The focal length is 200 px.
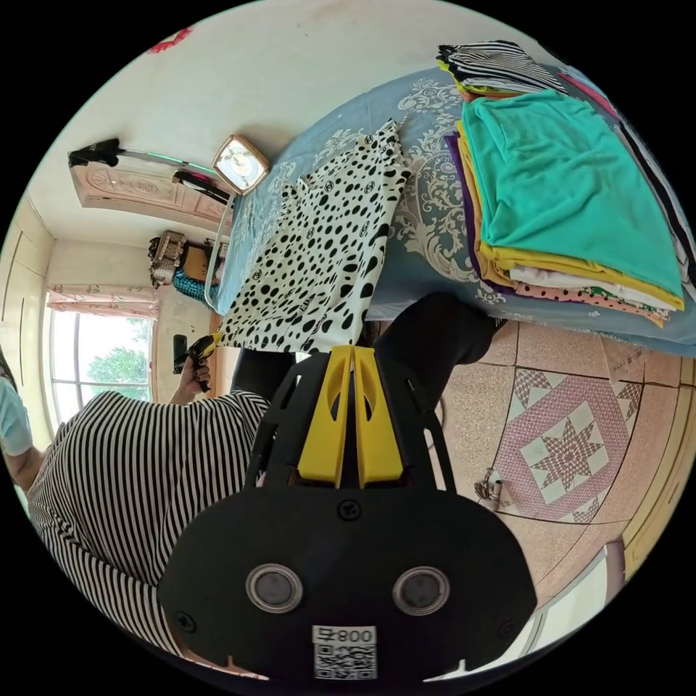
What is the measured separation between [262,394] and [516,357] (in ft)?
3.357

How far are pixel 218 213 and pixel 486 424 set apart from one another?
3161 mm

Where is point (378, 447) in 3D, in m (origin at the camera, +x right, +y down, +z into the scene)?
(0.010, 0.033, 0.068)

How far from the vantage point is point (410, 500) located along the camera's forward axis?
47mm

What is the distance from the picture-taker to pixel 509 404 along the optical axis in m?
0.749

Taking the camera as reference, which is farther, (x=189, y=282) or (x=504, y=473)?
(x=189, y=282)

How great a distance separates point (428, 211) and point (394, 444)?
47.8 cm

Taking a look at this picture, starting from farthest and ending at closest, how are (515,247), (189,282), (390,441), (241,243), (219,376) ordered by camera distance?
(219,376) > (189,282) > (241,243) > (515,247) > (390,441)

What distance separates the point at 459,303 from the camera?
1.265 ft

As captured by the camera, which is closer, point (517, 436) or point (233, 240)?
point (517, 436)

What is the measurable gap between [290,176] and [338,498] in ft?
4.145

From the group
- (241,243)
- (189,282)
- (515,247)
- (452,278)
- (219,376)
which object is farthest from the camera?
(219,376)

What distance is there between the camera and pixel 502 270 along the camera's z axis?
0.240m

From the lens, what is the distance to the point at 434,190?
0.350 m

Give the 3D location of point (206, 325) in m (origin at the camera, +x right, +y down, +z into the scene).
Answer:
(-2.716, -0.555, 3.269)

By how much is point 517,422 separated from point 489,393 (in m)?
0.196

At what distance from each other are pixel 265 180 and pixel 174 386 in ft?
11.969

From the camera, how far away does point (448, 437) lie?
0.938 meters

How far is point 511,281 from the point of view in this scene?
0.800 ft

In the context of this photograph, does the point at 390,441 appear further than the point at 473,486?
No

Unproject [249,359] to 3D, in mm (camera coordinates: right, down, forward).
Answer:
(-335, 15, 627)

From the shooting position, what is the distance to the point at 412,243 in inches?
15.10

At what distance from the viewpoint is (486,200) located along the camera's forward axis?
7.55 inches
